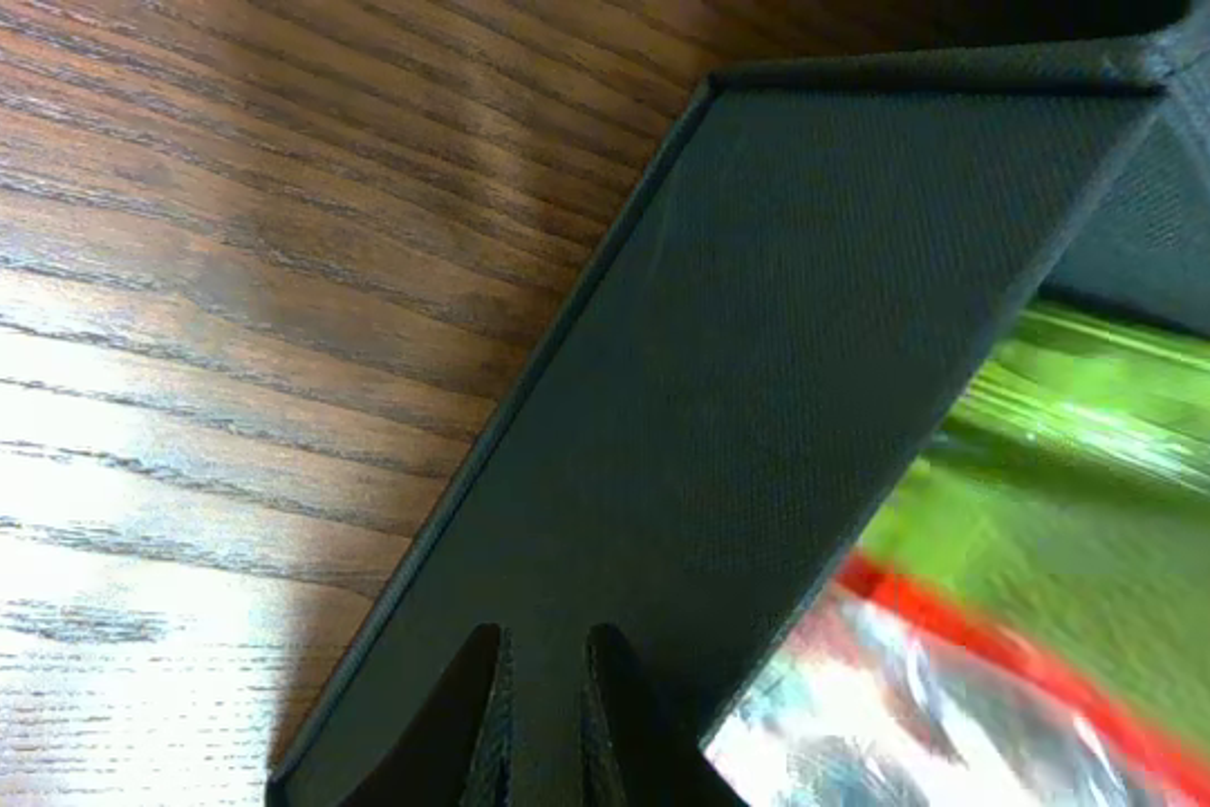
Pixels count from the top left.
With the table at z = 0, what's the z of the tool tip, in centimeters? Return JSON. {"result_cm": 6.3}
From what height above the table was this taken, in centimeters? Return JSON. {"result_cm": 13.2}
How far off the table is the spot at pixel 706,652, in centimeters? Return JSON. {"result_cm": 7.5}
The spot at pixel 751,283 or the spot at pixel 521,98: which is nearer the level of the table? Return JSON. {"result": "spot at pixel 521,98"}
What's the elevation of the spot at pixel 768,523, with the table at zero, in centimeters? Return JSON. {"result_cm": 7.1}
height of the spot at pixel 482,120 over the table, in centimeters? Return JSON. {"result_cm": 0.0}
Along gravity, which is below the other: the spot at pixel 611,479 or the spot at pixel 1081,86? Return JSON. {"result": "spot at pixel 611,479"}
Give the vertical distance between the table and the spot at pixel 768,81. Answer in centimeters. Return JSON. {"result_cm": 2.3}
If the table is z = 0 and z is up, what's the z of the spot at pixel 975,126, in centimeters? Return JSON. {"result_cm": 6.5}
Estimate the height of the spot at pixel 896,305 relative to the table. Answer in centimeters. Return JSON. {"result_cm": 6.9}
